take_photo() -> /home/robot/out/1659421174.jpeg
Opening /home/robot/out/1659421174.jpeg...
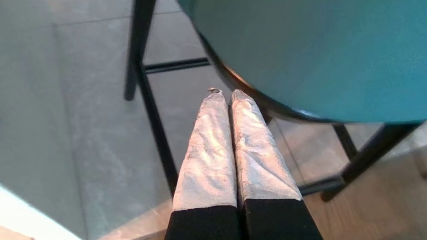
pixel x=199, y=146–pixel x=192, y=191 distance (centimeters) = 2.0
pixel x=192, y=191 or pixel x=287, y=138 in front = pixel x=192, y=191
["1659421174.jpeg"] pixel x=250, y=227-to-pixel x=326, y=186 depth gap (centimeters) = 55.6
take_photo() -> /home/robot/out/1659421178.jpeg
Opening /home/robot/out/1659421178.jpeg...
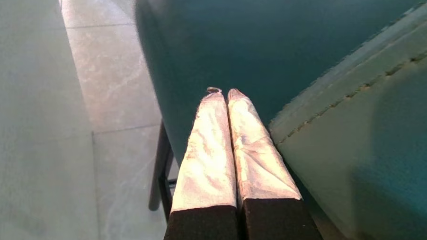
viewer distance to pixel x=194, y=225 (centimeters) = 7.6
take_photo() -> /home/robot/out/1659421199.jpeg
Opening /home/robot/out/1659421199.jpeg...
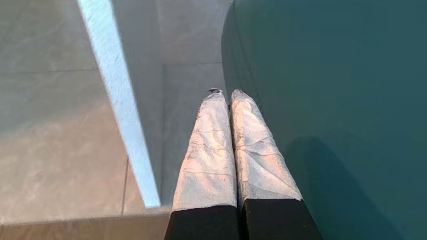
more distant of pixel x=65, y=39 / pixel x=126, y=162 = pixel x=65, y=39
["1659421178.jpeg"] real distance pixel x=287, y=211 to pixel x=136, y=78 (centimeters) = 109.5
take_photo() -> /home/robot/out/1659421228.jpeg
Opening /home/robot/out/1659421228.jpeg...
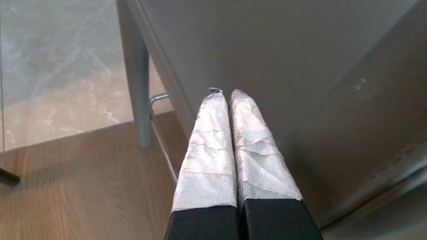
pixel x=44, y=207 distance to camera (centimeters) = 71.7
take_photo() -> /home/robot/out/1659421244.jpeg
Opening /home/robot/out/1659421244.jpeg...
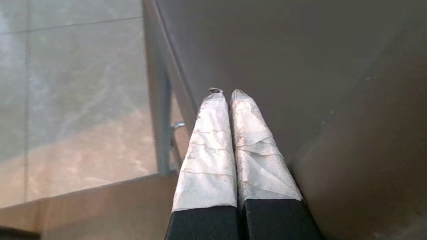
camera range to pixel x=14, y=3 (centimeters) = 107.6
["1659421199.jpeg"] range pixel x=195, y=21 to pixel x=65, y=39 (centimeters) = 57.9
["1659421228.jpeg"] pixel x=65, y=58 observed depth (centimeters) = 95.5
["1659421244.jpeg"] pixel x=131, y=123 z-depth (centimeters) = 87.1
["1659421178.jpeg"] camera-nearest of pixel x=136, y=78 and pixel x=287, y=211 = pixel x=287, y=211
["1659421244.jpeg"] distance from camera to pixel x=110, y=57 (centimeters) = 99.4
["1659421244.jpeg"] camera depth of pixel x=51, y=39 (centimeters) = 100.7
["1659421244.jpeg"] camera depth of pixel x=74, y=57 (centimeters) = 98.0
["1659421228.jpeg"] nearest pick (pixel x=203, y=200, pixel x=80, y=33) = pixel x=203, y=200
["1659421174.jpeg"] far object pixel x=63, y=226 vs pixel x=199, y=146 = pixel x=63, y=226
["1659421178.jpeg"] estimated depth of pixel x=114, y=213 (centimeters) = 77.2
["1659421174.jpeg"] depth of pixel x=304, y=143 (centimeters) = 83.6
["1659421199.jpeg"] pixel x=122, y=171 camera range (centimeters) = 86.3
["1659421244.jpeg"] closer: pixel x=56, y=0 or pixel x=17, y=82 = pixel x=17, y=82
